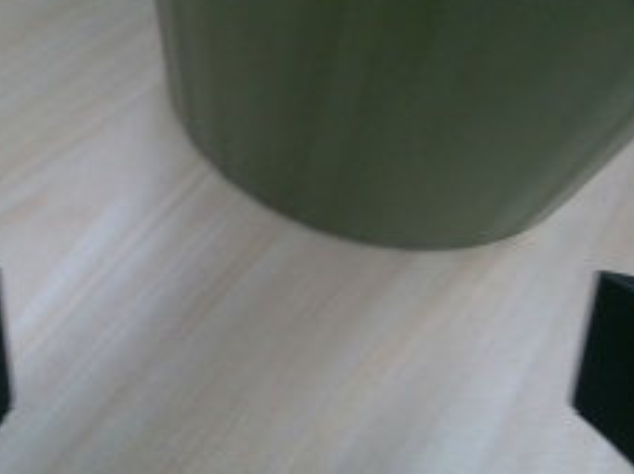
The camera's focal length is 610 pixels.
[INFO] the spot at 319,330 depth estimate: 17 centimetres
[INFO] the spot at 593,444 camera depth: 17 centimetres
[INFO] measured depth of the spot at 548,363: 18 centimetres
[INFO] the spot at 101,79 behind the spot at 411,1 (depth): 10 centimetres
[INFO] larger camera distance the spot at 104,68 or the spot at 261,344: the spot at 104,68
